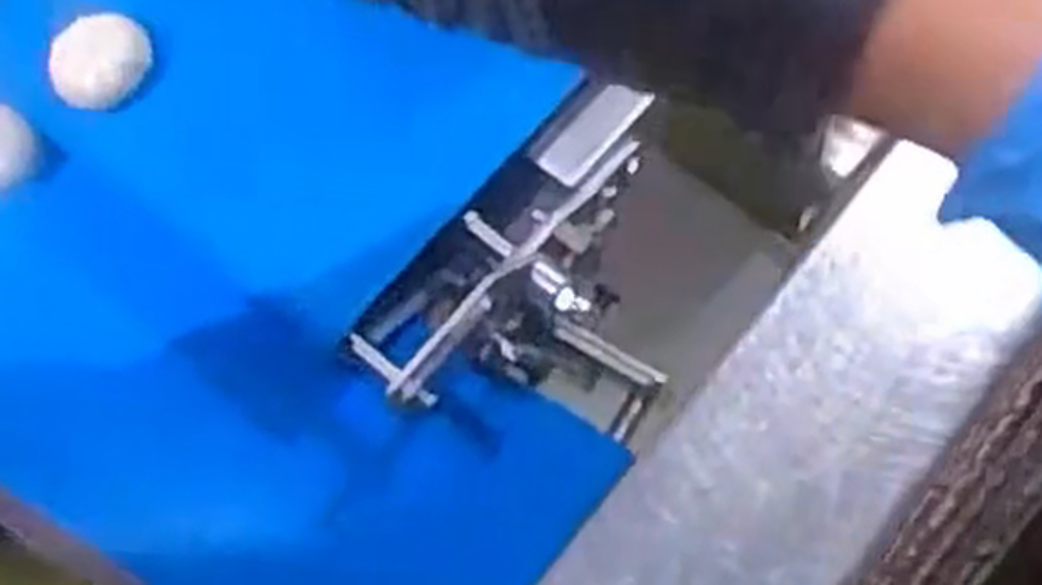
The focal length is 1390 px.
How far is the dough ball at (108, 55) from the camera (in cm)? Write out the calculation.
Opposite edges: (47, 61), (155, 61)
True span ≈ 6.0 cm
Span in pixels = 155 − 47 = 108 px
Depth = focal length × true span ÷ span in pixels = 1390 × 6.0 ÷ 108 = 77.2 cm
